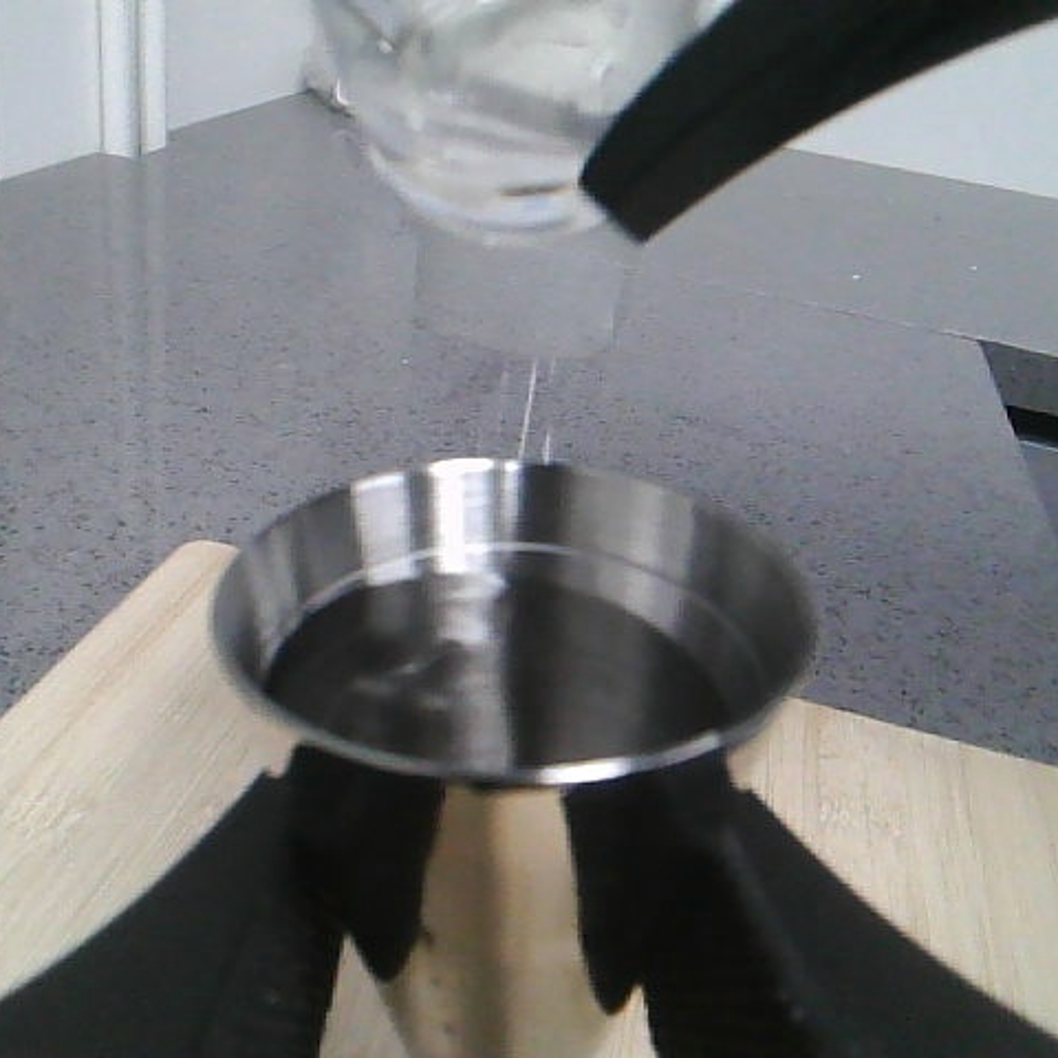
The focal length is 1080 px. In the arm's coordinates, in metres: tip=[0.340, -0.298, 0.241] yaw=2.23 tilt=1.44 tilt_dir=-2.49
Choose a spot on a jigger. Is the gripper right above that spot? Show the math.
Jigger: at (512, 664)
Spot straight below the gripper: (497, 793)
Offset right in the image ≈ -0.001 m
Offset up in the image ≈ -0.002 m
Image right, in the arm's axes = (cos(yaw), sin(yaw)) = (cos(2.23), sin(2.23)) = (-0.612, 0.790)
Image up, in the arm's axes = (-sin(yaw), cos(yaw)) = (-0.790, -0.612)
Move = offset right × image right + offset up × image up = -0.001 × (-0.612, 0.790) + (-0.002) × (-0.790, -0.612) = (0.002, 0.000) m
New position = tip + move = (0.340, -0.298) + (0.002, 0.000) = (0.342, -0.298) m
Distance to move = √(0.002² + 0.000²) = 0.002 m
Lined up (within 0.02 m)? 0.002 < 0.02, so yes
